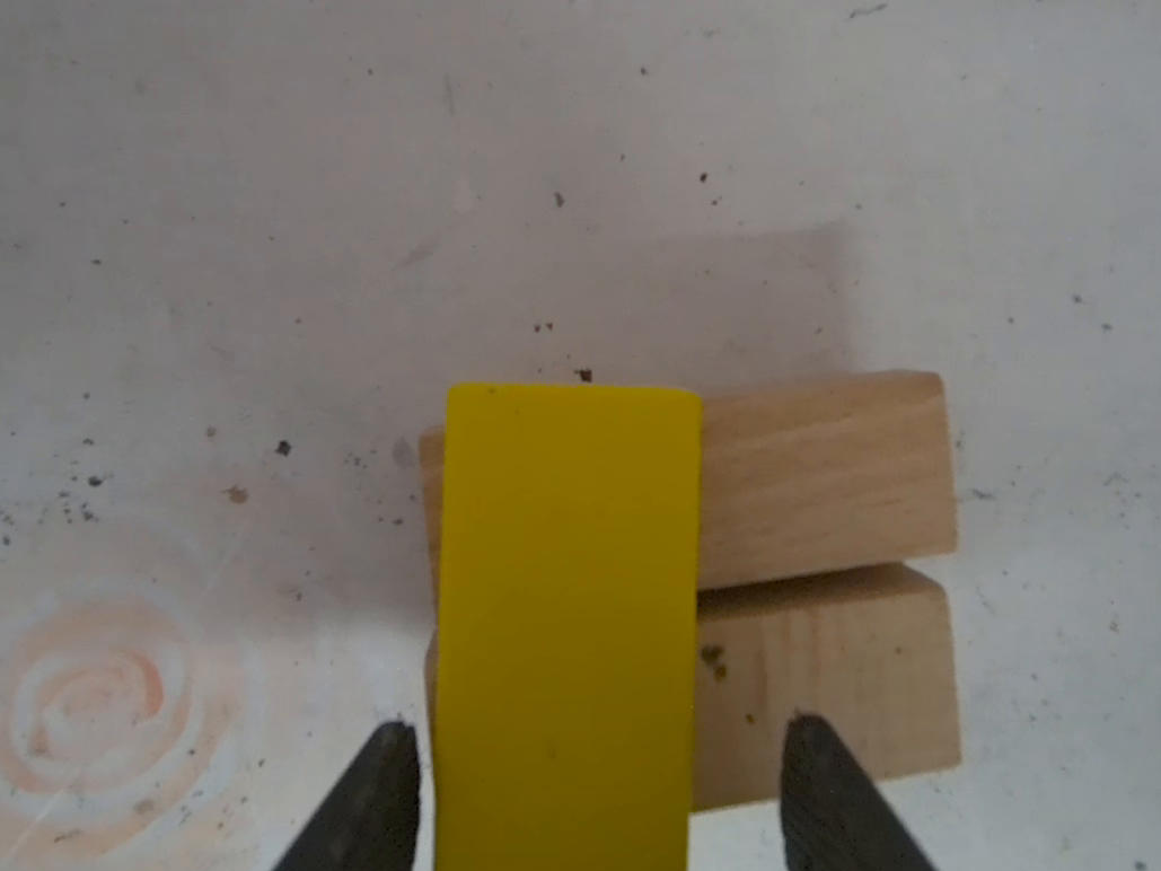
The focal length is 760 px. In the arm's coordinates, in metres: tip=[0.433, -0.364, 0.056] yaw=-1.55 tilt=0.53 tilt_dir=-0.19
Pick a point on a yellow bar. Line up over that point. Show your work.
Yellow bar: pixel (568, 626)
Going straight down, the gripper lands at: (598, 776)
Offset right in the image ≈ -0.005 m
Offset up in the image ≈ 0.019 m
Image right, in the arm's axes = (cos(yaw), sin(yaw)) = (cos(-1.55), sin(-1.55)) = (0.021, -1.000)
Image up, in the arm's axes = (-sin(yaw), cos(yaw)) = (1.000, 0.021)
Move = offset right · image right + offset up · image up = -0.005 · (0.021, -1.000) + 0.019 · (1.000, 0.021) = (0.019, 0.005) m
Goal = tip + move = (0.433, -0.364) + (0.019, 0.005) = (0.452, -0.359) m
Length of the move = √(0.019² + 0.005²) = 0.01965 m
Lined up to begin with (within 0.02 m)? 0.01965 < 0.02, so yes
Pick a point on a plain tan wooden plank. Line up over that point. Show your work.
Plain tan wooden plank: pixel (824, 457)
Going straight down, the gripper lands at: (598, 776)
Offset right in the image ≈ 0.033 m
Offset up in the image ≈ 0.035 m
Image right, in the arm's axes = (cos(yaw), sin(yaw)) = (cos(-1.55), sin(-1.55)) = (0.021, -1.000)
Image up, in the arm's axes = (-sin(yaw), cos(yaw)) = (1.000, 0.021)
Move = offset right · image right + offset up · image up = 0.033 · (0.021, -1.000) + 0.035 · (1.000, 0.021) = (0.036, -0.032) m
Goal = tip + move = (0.433, -0.364) + (0.036, -0.032) = (0.469, -0.396) m
Length of the move = √(0.036² + (-0.032)²) = 0.048 m
Lined up to begin with (within 0.02 m)? 0.048 ≥ 0.02, so no
